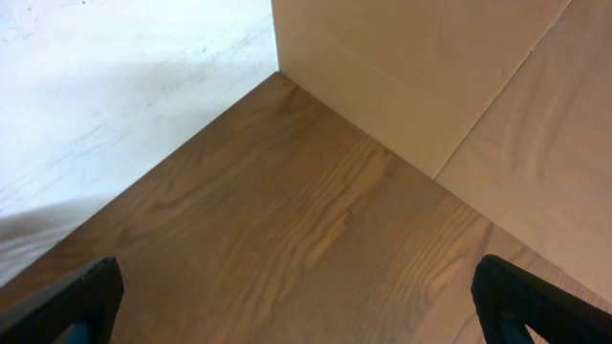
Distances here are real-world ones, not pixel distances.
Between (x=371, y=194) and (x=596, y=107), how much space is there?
33.0cm

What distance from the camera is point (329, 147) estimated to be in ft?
2.033

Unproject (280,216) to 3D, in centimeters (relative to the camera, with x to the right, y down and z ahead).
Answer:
(-4.0, 8.2, 55.6)

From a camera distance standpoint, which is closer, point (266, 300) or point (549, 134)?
point (549, 134)

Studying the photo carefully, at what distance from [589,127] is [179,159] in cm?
62.3

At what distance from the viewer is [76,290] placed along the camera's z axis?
7.5cm

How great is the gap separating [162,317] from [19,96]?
0.361 m

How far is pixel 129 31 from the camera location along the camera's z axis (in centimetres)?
41.8

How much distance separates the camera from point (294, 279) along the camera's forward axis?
506 mm

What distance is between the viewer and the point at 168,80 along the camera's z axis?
51.4cm

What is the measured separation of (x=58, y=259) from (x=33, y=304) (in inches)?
23.87

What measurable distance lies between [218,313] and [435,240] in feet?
1.238

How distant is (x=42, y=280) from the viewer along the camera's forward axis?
51.6 centimetres

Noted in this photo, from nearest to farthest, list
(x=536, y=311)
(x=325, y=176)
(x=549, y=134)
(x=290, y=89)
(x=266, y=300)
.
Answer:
1. (x=536, y=311)
2. (x=549, y=134)
3. (x=266, y=300)
4. (x=325, y=176)
5. (x=290, y=89)

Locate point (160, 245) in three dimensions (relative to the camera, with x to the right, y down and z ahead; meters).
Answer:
(-0.250, 0.130, 0.539)

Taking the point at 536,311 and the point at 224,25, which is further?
the point at 224,25

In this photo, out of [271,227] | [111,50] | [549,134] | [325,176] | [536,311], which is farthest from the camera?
[325,176]

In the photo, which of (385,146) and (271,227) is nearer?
(271,227)

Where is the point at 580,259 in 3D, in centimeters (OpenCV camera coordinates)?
(41.3, 13.2, 45.7)

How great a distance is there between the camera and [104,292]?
0.088m

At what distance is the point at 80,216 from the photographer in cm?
54.8

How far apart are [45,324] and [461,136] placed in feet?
1.618

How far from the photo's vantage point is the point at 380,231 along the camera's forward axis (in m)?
0.538
